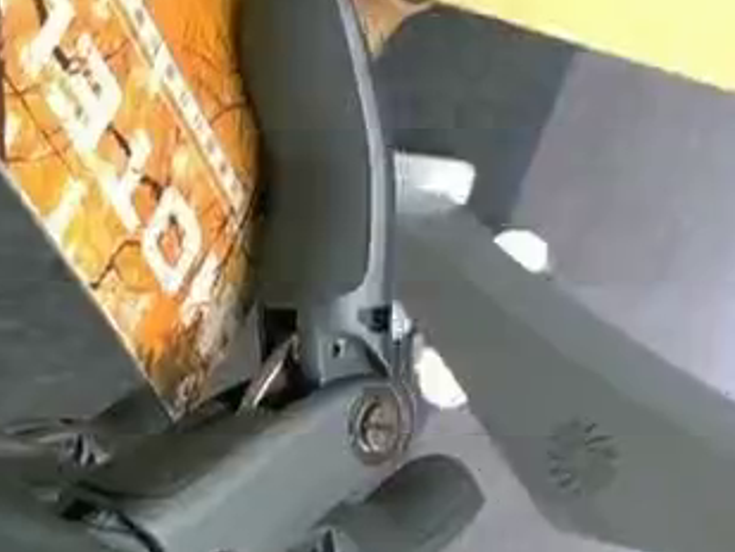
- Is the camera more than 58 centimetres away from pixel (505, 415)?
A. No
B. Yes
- B
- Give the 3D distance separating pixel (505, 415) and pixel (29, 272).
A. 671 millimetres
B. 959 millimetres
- A
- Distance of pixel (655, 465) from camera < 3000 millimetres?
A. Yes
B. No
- A
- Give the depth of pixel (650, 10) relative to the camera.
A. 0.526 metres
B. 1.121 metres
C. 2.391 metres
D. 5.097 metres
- A
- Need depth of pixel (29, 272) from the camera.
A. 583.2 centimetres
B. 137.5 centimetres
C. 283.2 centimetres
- B
